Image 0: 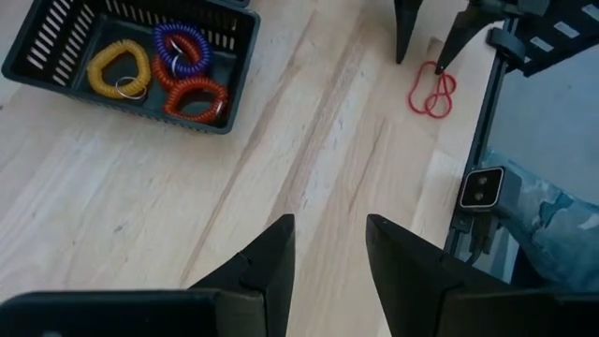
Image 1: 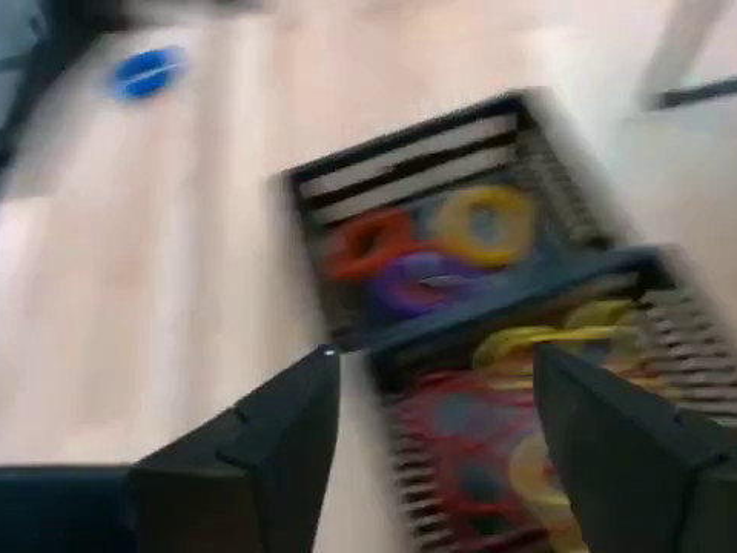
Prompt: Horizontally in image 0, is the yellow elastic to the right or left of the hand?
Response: Left

